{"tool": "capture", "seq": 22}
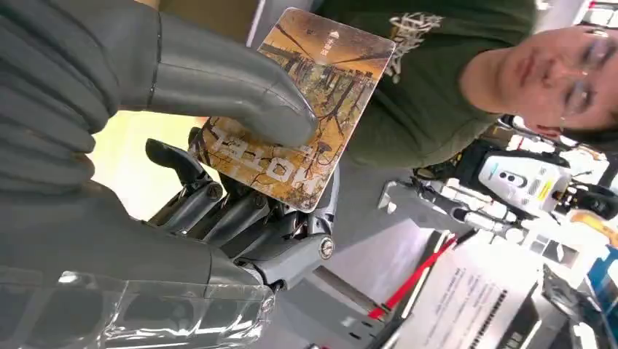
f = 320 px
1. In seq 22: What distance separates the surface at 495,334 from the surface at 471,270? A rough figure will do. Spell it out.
one hundred twenty-eight centimetres
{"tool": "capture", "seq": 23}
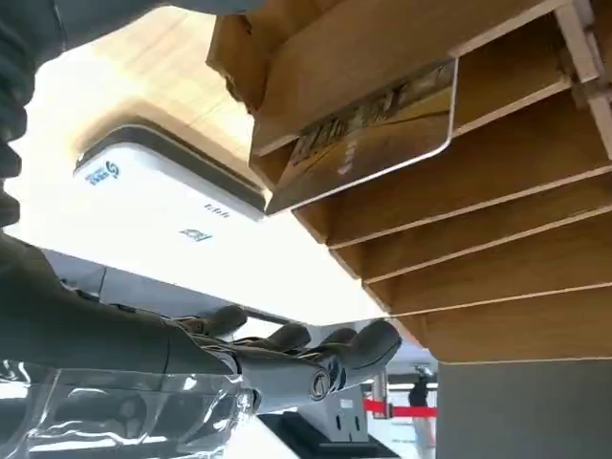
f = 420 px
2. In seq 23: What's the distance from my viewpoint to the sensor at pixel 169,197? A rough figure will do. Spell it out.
twenty-nine centimetres
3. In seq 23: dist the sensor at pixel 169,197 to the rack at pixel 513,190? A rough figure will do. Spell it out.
twenty-three centimetres
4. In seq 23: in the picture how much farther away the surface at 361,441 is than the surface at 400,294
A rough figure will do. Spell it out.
one hundred twenty-eight centimetres
